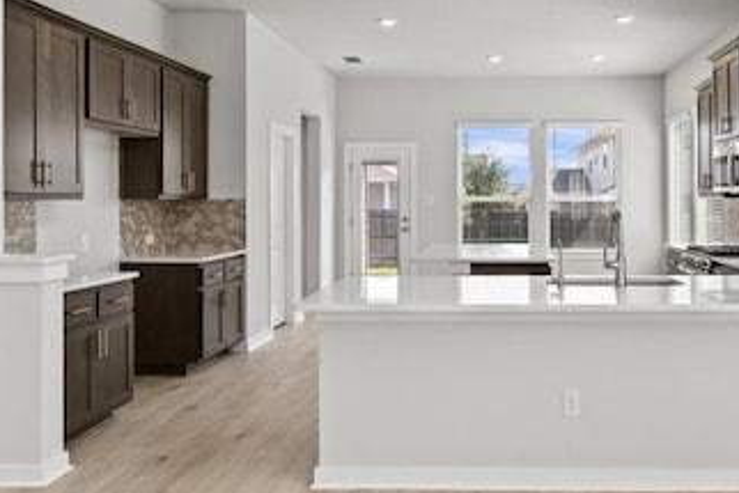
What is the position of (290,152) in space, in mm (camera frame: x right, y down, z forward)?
(-747, -925, 8627)

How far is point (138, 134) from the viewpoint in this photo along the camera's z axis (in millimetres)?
6221

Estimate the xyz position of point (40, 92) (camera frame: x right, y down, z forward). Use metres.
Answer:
(-1.75, -0.84, 4.94)

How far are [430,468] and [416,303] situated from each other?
0.74 meters

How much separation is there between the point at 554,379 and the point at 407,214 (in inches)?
267

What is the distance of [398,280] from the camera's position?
183 inches

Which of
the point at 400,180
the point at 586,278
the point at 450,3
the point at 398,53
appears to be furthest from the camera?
the point at 400,180

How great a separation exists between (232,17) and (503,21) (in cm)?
223

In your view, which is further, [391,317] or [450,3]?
[450,3]

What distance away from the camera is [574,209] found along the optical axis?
1010 cm

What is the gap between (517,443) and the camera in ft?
12.4

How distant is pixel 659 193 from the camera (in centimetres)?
989

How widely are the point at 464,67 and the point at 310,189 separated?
220 cm

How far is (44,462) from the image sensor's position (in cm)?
412

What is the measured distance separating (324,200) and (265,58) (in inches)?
98.4

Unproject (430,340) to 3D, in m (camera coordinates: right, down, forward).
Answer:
(0.28, 0.41, 3.83)

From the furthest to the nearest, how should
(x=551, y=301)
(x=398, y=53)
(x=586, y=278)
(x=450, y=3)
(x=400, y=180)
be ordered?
(x=400, y=180) > (x=398, y=53) > (x=450, y=3) > (x=586, y=278) > (x=551, y=301)

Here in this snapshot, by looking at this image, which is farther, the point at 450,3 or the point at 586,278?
the point at 450,3

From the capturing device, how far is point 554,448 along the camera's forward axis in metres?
3.75

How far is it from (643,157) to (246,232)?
16.4 ft

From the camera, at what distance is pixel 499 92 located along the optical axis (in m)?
10.2

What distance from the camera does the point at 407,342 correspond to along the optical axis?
3844 mm

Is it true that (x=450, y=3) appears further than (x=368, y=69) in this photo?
No
